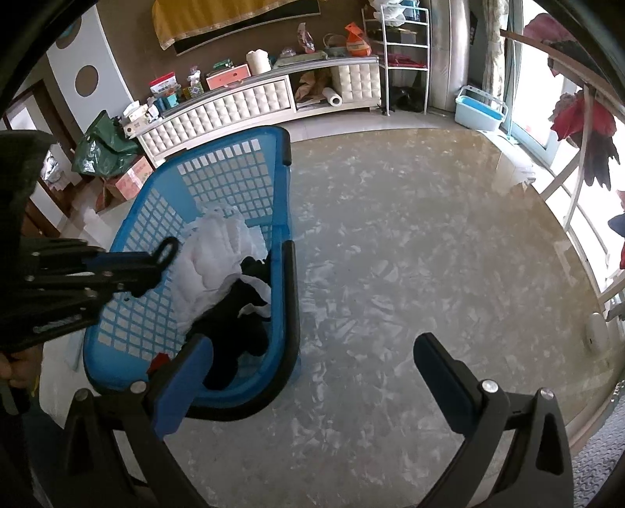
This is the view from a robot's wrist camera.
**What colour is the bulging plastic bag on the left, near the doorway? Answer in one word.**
Green

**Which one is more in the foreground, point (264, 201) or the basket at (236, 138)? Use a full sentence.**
Comparing how far point (264, 201) and the basket at (236, 138) are from the camera, the nearer is the basket at (236, 138).

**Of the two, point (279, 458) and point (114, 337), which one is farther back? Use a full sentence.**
Comparing point (279, 458) with point (114, 337), the object at greater depth is point (279, 458).

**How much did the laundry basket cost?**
I can't tell the basket's price from this photo.

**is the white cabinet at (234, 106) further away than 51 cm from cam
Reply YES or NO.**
YES

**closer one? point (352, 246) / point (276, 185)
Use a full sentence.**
Of point (352, 246) and point (276, 185), the lower depth value goes to point (276, 185).

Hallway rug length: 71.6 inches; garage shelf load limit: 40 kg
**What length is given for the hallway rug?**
The hallway rug's length is given as 71.6 inches.

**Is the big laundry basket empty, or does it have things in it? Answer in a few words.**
Partly filled

